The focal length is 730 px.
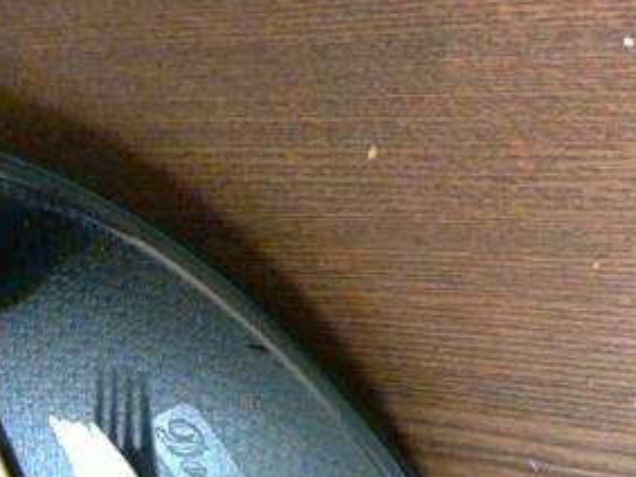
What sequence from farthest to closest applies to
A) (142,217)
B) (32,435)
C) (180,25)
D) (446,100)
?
(32,435) > (142,217) > (180,25) > (446,100)

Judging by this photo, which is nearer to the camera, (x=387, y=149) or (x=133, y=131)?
(x=387, y=149)

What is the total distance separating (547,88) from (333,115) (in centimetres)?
5.4

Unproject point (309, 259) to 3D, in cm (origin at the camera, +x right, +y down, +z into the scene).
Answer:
(-0.2, 0.6, 20.4)

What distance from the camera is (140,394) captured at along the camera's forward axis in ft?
0.789

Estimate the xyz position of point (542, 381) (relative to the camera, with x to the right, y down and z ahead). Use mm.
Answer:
(60, 38, 187)

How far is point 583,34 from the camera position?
0.519 ft

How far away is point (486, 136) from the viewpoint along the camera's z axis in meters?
0.174

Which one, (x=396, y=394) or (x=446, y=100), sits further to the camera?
(x=396, y=394)

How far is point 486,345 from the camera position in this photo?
19.1 cm

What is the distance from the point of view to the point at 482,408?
197mm

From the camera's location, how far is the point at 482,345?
0.191m

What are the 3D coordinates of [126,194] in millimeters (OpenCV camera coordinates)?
(-55, -13, 221)

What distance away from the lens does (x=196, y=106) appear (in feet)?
0.667

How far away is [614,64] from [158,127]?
12.2 cm

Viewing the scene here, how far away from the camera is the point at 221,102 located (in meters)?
0.200

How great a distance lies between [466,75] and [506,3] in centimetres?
1.8

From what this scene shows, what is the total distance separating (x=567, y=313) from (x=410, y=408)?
0.180ft

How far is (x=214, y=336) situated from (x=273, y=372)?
21 millimetres

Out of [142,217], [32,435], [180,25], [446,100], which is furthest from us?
[32,435]

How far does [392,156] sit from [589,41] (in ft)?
0.179

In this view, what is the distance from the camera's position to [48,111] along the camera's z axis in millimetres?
224
